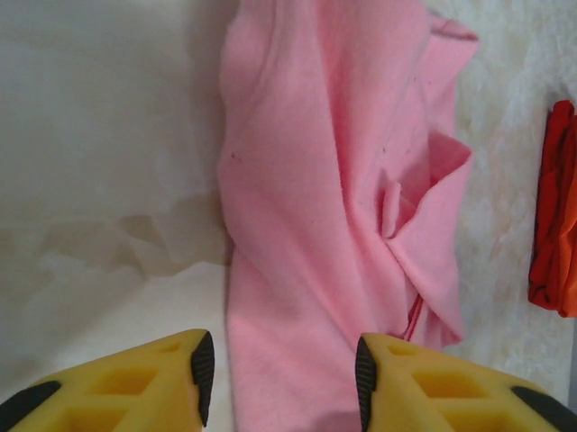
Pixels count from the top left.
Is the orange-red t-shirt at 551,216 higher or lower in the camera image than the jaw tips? higher
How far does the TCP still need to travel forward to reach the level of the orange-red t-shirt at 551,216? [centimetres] 24.6
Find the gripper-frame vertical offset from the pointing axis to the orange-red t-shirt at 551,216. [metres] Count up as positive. -0.078
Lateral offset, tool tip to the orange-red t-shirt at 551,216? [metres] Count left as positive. -0.264
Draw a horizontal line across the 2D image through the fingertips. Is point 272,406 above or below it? below
